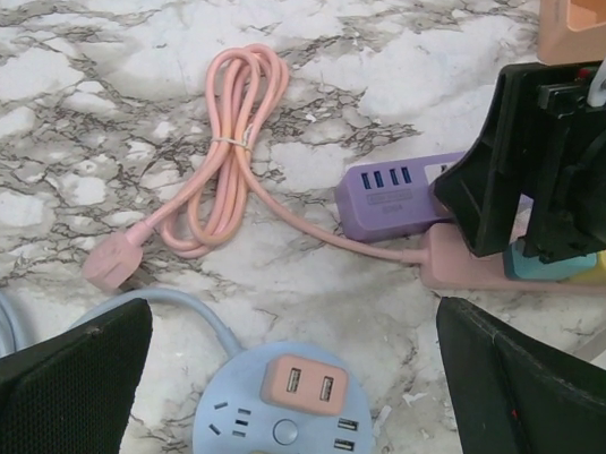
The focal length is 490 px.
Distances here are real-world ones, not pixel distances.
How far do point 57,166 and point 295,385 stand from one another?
224 mm

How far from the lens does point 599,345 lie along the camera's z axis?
35.4cm

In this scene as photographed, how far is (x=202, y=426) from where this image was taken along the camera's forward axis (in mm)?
279

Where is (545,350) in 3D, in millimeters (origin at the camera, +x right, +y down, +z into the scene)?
(50, 25, 98)

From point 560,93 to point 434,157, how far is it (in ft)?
0.51

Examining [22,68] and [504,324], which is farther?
[22,68]

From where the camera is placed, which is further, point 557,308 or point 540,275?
point 557,308

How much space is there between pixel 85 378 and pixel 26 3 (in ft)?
1.22

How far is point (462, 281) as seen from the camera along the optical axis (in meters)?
0.34

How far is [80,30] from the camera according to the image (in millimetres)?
379

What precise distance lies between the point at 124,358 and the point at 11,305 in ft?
0.74

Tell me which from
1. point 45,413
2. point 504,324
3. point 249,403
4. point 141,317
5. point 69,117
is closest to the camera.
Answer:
point 45,413

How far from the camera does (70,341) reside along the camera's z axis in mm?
104

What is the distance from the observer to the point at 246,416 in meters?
0.28

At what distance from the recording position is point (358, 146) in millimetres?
390

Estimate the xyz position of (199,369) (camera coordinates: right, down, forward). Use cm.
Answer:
(-6.7, 9.3, 31.6)

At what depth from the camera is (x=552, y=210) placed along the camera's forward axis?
0.23 meters

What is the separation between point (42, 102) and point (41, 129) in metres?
0.02

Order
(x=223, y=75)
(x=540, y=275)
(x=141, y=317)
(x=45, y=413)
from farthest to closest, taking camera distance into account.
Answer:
(x=223, y=75), (x=540, y=275), (x=141, y=317), (x=45, y=413)

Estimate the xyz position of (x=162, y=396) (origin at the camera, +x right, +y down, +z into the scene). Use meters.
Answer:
(-0.088, 0.107, 0.307)

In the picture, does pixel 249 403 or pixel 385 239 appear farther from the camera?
pixel 385 239

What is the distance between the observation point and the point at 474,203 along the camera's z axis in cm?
28.9

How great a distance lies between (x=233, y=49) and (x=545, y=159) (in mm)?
239
